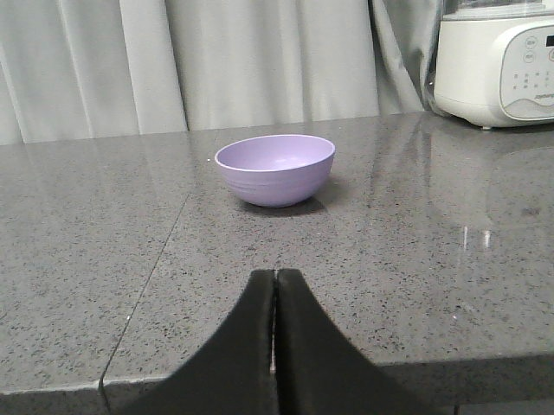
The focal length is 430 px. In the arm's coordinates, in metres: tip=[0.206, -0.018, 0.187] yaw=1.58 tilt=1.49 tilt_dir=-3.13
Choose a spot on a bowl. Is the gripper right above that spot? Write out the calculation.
Bowl: at (258, 159)
Where the gripper would land: below the image
Offset right in the image ≈ -0.023 m
Offset up in the image ≈ 0.403 m
Image right, in the arm's axes = (cos(yaw), sin(yaw)) = (cos(1.58), sin(1.58)) = (-0.009, 1.000)
Image up, in the arm's axes = (-sin(yaw), cos(yaw)) = (-1.000, -0.009)
Move = offset right × image right + offset up × image up = -0.023 × (-0.009, 1.000) + 0.403 × (-1.000, -0.009) = (-0.403, -0.027) m
Goal = tip + move = (0.206, -0.018) + (-0.403, -0.027) = (-0.197, -0.045) m
Length of the move = √((-0.403)² + (-0.027)²) = 0.404 m
Lined up (within 0.02 m)? 0.404 ≥ 0.02, so no
